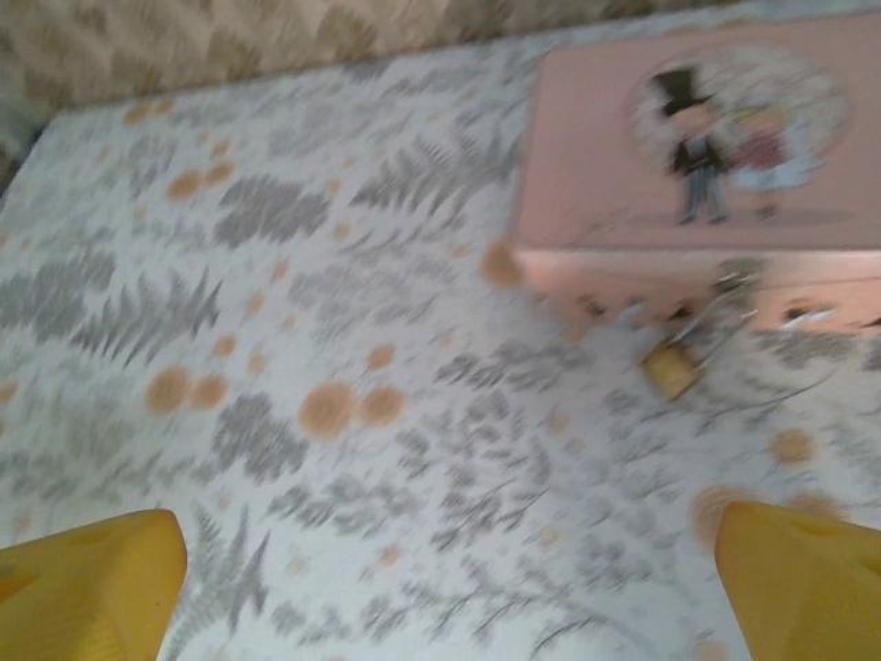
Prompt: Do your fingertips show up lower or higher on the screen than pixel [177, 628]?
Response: The fingertips are higher in the photo.

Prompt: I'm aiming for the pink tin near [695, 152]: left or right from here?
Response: Right, no doubt.

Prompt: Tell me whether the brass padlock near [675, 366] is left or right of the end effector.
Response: right

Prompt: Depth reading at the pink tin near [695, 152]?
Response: The pink tin near [695, 152] sits about 30.2 cm away.

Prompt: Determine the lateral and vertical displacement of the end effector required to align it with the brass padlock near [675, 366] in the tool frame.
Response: Aligning the claw with the brass padlock near [675, 366] in the gripper's own frame takes 13.5 cm right and 7.9 cm down.

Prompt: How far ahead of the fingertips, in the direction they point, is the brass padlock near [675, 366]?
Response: Something like 20.3 cm.

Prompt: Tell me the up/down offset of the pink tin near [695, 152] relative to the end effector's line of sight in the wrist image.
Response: Jog 3.5 cm up.

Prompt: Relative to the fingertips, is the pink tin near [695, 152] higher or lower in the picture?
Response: The pink tin near [695, 152] is higher in the picture.

